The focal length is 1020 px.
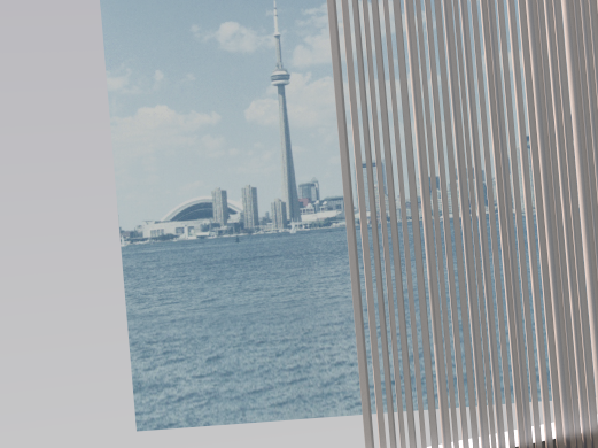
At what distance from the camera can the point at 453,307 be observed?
99.5 inches

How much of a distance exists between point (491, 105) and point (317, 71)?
99.3 feet

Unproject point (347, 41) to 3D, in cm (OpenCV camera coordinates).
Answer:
(12, -44, 245)

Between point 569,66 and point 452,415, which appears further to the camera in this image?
point 569,66

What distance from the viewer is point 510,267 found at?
2.59 metres

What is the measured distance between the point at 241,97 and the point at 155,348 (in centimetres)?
855

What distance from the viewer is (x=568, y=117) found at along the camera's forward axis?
2.68m

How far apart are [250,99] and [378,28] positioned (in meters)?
30.6

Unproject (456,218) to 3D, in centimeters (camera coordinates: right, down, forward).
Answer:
(40, -1, 254)

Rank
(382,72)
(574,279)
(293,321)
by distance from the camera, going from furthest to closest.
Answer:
(293,321), (574,279), (382,72)

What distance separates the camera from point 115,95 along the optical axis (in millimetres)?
33515

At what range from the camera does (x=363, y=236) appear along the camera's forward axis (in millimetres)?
2448

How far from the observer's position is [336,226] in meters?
32.4

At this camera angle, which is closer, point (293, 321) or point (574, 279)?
point (574, 279)

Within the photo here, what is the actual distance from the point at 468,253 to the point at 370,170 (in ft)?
1.12

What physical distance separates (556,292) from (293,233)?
1180 inches

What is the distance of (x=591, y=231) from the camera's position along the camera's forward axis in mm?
2688

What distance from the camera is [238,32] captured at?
32910mm

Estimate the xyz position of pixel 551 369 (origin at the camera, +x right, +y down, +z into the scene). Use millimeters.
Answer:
(663, 382, 2631)

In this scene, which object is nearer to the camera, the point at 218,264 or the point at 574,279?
the point at 574,279

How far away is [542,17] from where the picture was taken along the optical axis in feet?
8.74

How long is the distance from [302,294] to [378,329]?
265 cm

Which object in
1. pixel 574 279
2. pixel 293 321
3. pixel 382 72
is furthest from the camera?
pixel 293 321
